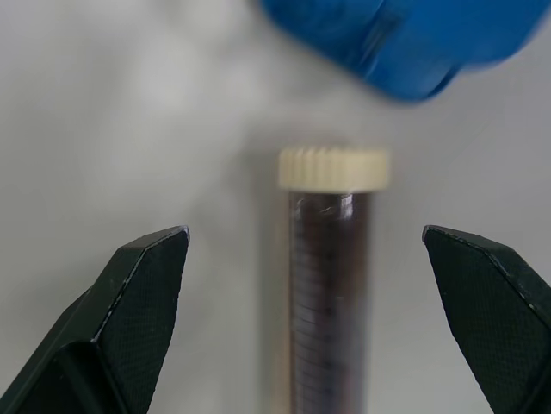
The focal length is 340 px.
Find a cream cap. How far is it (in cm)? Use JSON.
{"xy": [337, 170], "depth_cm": 10.9}
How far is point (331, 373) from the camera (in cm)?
12.0
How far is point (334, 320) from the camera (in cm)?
11.7
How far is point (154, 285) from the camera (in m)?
0.076
